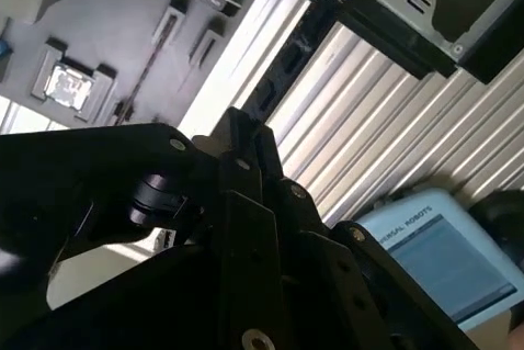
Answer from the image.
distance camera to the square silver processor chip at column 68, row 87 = 38.3 cm
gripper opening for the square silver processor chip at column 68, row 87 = 3.6 cm
